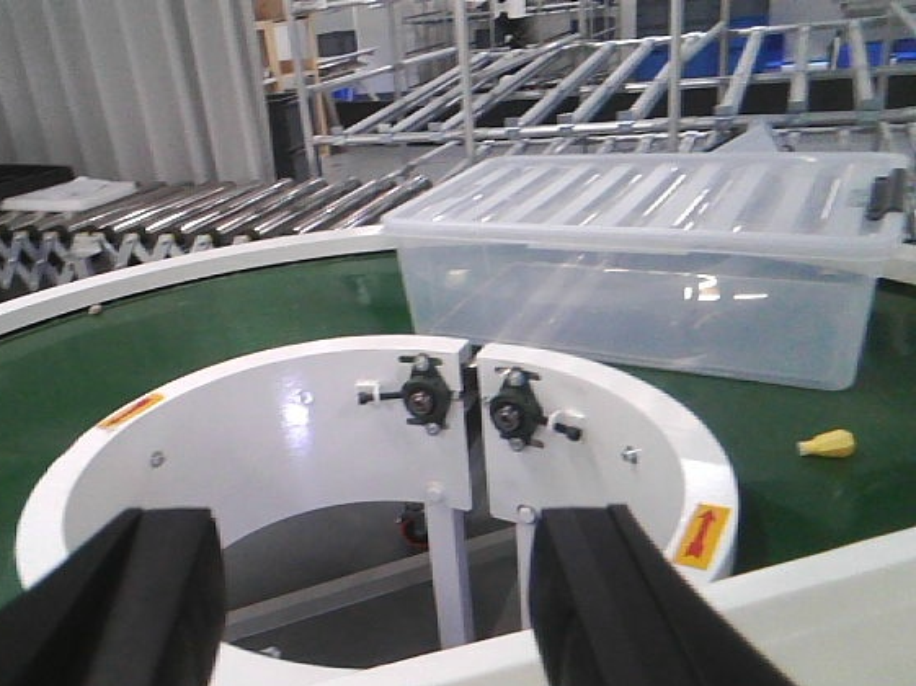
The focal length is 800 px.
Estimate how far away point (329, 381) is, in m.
1.041
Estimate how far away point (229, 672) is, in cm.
53.9
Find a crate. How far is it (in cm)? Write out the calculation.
Pixel: (732, 265)
Edges: (402, 266), (880, 271)
Span in the image = √((880 - 402)² + (271 - 266)²) = 478 px
Real span ≈ 55.0 cm
Distance from the camera = focal length · real span / span in the image = 800 · 55.0 / 478 = 92.1 cm
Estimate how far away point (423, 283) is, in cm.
109.6
